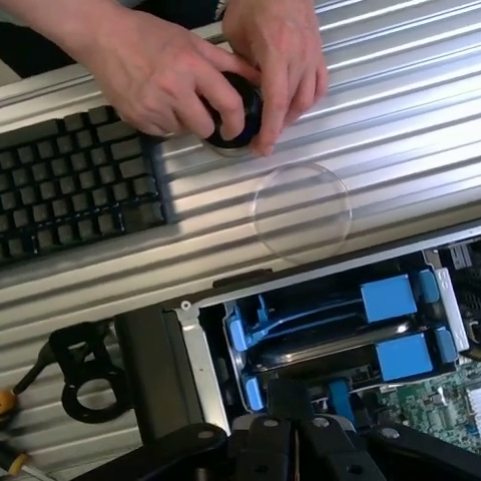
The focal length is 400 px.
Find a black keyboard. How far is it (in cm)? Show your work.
Location: (34, 190)
Edge pixels: (23, 128), (54, 250)
Size in the image = √((54 − 23)² + (250 − 128)²) = 126 px
Real size ≈ 11.9 cm
Distance = focal length × real size ÷ size in the image = 400 × 11.9 ÷ 126 = 37.8 cm
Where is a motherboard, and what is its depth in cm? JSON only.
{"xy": [471, 408], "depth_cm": 32.8}
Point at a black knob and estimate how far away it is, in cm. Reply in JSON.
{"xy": [253, 100], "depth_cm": 33.4}
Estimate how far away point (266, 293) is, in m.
0.256
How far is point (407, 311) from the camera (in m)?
0.210
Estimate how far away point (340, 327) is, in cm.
23.5
